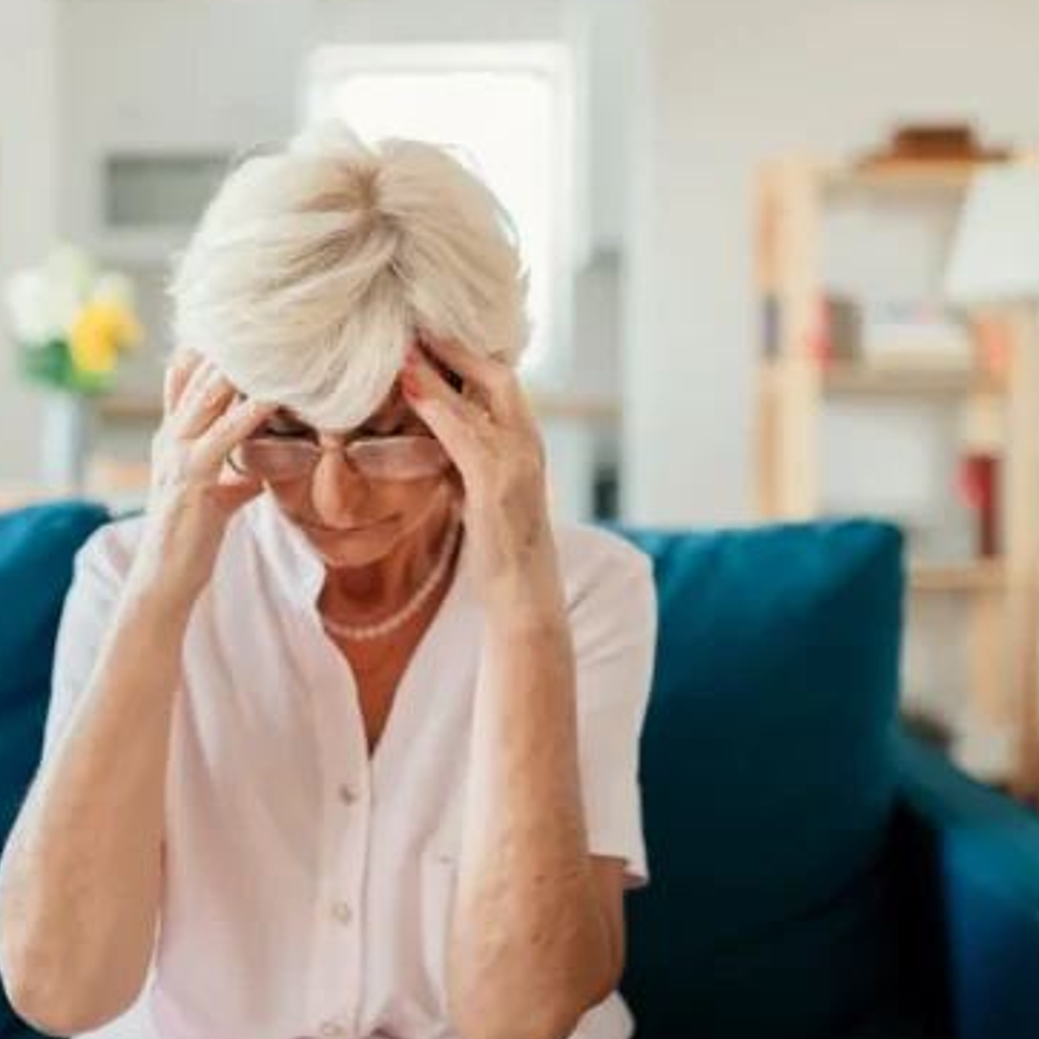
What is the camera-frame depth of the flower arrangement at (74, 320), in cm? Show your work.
Opposite edges: (76, 245), (76, 394)
Physical span across the view ≈ 31.8 cm
Span in pixels = 394 - 245 = 149 px
Focal length ≈ 1780 px
Depth = focal length * physical span / span in pixels = 1780 * 31.8 / 149 = 379.9 cm
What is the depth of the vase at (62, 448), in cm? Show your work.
Opposite edges: (67, 391), (61, 494)
Physical span across the view ≈ 22.7 cm
Span in pixels = sqrt((67 - 61)^2 + (494 - 391)^2) = 103 px
Depth = focal length * physical span / span in pixels = 1780 * 22.7 / 103 = 392.3 cm
